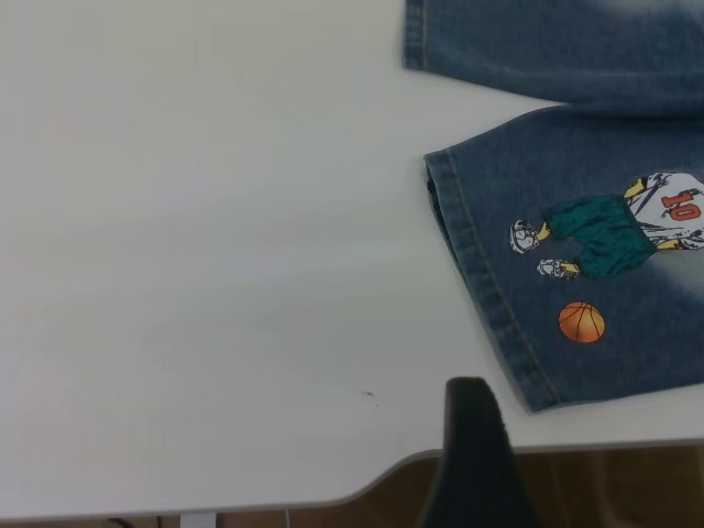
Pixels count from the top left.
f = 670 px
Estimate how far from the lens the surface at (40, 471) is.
39.6 cm.
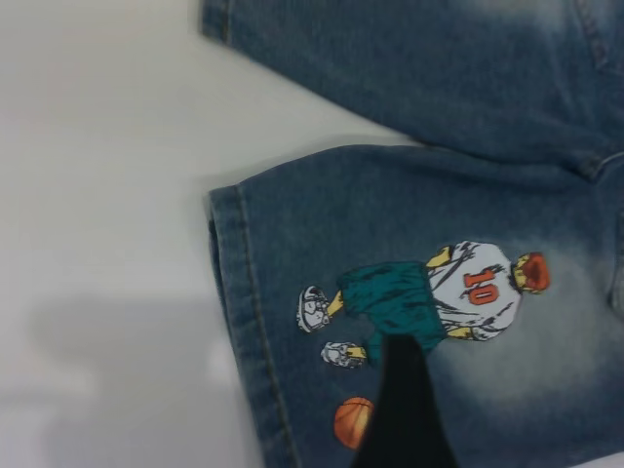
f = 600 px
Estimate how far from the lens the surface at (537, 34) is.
39.4 cm.
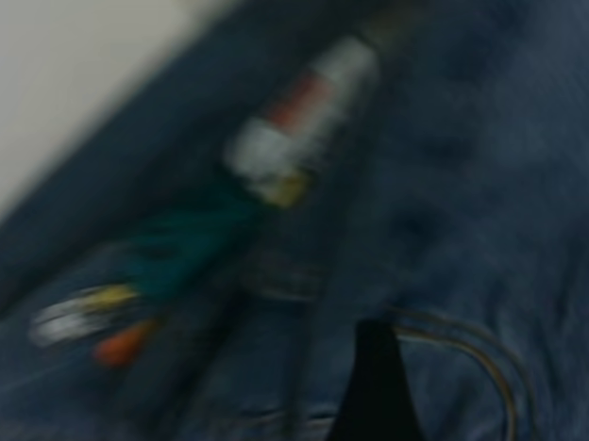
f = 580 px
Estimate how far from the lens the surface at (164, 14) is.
27.4 cm.
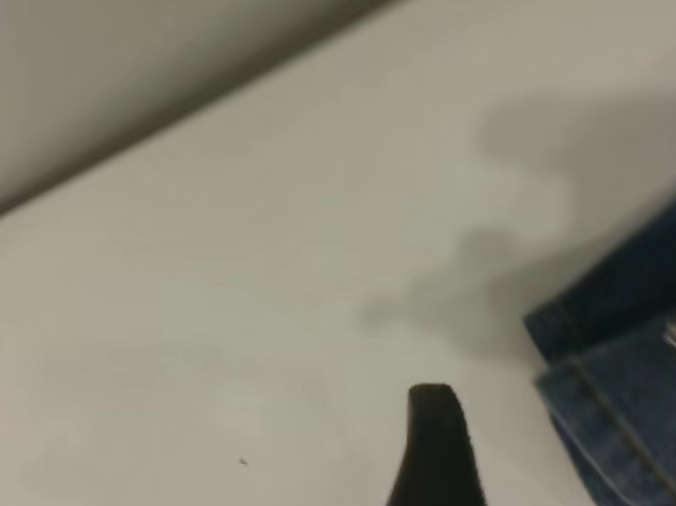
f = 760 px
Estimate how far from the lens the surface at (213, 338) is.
34.5 cm.
